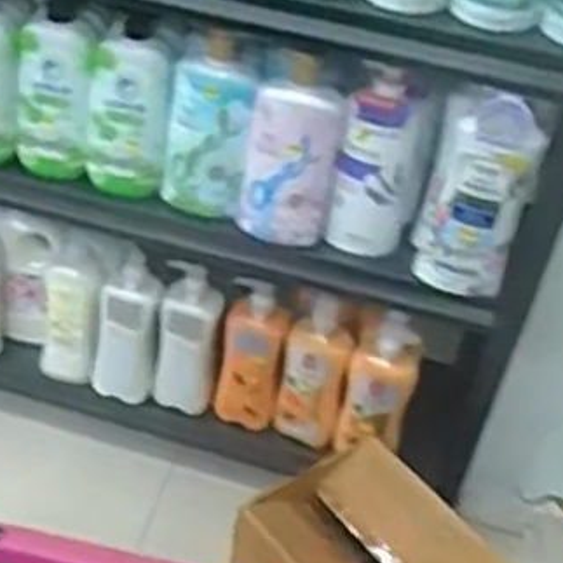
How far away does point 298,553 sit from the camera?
1352mm

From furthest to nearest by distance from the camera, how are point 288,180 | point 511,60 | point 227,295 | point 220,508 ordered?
point 220,508 → point 227,295 → point 288,180 → point 511,60

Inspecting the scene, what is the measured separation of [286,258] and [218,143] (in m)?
0.191

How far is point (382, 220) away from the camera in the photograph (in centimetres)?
134.6

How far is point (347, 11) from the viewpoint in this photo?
1.170m

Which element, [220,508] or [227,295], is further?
[220,508]

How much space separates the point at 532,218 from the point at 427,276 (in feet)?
0.468

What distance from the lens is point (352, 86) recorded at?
4.270 feet

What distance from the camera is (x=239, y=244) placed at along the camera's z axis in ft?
4.734

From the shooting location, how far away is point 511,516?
1.763m

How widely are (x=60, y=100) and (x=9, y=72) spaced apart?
74 mm

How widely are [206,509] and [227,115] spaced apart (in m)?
0.700

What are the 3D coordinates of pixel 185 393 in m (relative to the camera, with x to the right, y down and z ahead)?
(-0.147, 0.171, 1.599)

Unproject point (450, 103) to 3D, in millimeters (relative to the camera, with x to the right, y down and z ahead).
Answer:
(198, -209, 1248)

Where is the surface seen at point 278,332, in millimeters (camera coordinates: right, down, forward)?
(-5, 73, 1520)

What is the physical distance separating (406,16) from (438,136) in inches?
6.88

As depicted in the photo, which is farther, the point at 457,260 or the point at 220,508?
the point at 220,508

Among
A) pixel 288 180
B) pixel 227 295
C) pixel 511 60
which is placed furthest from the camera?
pixel 227 295

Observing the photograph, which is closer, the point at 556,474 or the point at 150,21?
the point at 150,21

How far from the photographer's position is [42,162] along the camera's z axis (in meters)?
1.407

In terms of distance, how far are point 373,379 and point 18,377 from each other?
1.933 ft

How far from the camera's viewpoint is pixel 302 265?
141.8 cm

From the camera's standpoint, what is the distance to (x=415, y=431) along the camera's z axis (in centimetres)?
162.2
